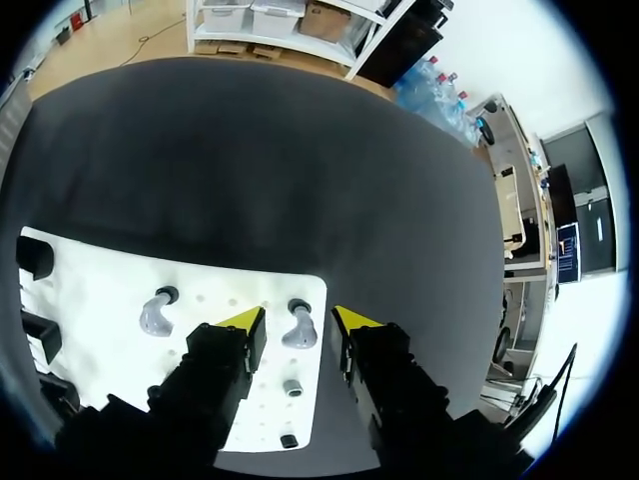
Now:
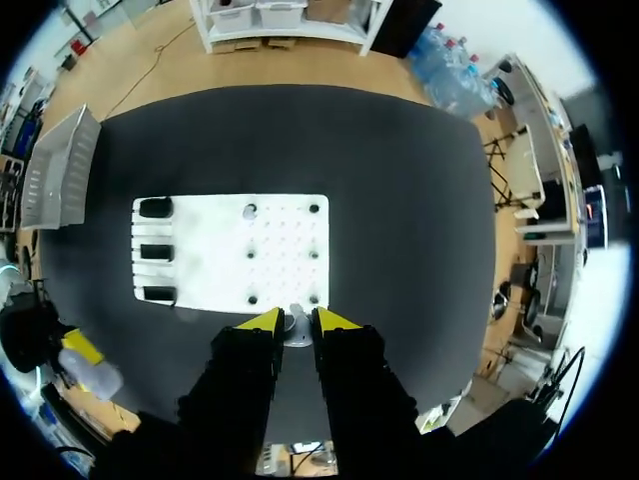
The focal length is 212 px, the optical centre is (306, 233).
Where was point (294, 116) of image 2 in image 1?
[276, 112]
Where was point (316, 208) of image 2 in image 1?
[302, 306]
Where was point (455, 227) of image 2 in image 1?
[477, 304]
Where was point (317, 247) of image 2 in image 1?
[298, 373]
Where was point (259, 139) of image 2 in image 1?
[203, 144]
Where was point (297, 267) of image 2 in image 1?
[260, 403]
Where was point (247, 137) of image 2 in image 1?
[182, 138]
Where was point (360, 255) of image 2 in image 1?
hidden
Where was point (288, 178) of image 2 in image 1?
[248, 234]
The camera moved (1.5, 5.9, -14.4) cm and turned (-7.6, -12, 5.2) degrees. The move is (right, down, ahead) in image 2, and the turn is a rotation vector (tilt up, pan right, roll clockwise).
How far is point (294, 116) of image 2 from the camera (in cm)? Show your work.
Same point in image 1: (276, 112)
Lens distortion: too large to triangulate
Depth ≈ 28.1 cm
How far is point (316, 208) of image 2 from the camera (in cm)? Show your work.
Same point in image 1: (302, 306)
Lens distortion: small
Without the rotation = (302, 306) rotated by (7.6, 12, -5.2) degrees = (352, 275)
Shift in y = 275 - 208 = 67 px
Pixels from centre = 275 - 233 = 42 px
Depth = (focal length × move down - pixels from centre × move ahead) / shift = (212 × 5.9 - 42 × (-14.4)) / 67 = (1250.8 - (-604.8)) / 67 = 1855.6 / 67 = 27.7 cm
